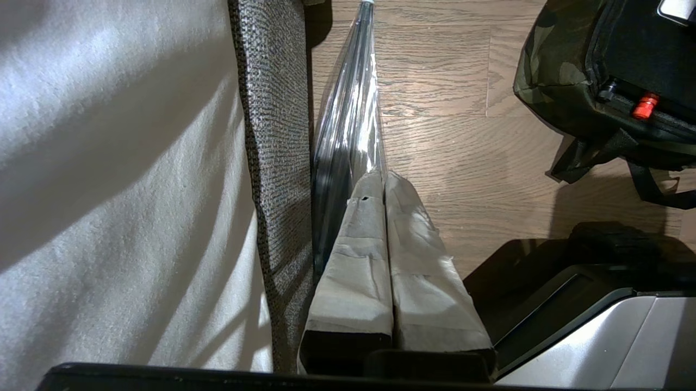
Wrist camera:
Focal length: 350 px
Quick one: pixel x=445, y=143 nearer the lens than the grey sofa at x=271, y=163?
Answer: no
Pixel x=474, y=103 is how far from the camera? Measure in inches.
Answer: 21.6
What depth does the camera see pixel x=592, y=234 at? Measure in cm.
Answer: 49.7
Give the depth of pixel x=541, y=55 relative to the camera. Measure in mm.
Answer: 472
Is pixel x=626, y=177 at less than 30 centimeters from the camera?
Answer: no
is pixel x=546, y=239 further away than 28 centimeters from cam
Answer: yes
